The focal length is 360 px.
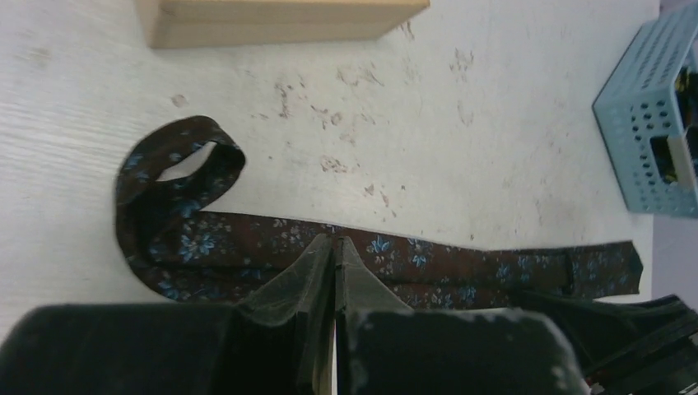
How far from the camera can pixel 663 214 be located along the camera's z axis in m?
0.497

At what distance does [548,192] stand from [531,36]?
0.175 m

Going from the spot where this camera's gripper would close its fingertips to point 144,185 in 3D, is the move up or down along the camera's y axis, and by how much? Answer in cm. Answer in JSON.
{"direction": "up", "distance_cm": 2.4}

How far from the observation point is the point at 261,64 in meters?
0.217

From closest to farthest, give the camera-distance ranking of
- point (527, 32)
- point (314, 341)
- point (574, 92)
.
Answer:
point (314, 341), point (527, 32), point (574, 92)

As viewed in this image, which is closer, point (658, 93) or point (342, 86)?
point (342, 86)

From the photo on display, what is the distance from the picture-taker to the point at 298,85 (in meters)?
0.230

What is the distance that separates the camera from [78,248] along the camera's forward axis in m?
0.165

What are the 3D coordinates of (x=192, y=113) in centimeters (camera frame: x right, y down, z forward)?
(-8.5, -4.9, 19.4)

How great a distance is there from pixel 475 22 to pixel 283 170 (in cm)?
24.8

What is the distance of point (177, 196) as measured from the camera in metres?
0.162

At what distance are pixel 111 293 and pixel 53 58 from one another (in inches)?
4.44

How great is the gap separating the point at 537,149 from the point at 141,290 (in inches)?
15.51

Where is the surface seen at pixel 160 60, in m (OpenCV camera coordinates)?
(-0.098, -0.074, 0.186)

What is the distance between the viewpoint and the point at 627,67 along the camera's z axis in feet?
1.616

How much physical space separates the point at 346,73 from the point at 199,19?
4.44 inches

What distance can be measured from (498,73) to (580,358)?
10.57 inches

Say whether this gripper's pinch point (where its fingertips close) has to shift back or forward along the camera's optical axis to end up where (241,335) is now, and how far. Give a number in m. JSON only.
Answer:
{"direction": "back", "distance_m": 0.109}

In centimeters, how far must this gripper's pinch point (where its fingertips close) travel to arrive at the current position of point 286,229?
6.7

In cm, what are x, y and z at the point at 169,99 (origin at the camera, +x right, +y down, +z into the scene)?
(-9.4, -5.4, 18.8)

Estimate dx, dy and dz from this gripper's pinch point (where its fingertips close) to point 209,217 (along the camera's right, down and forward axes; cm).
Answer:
(-6.7, -0.9, 3.8)

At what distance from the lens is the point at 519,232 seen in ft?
1.212

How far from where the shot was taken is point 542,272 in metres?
0.369

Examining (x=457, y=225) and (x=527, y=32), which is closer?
(x=457, y=225)

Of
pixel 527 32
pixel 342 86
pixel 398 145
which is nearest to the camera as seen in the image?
pixel 342 86

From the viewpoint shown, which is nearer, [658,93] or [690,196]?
[658,93]

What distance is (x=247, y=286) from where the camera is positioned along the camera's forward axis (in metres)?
0.198
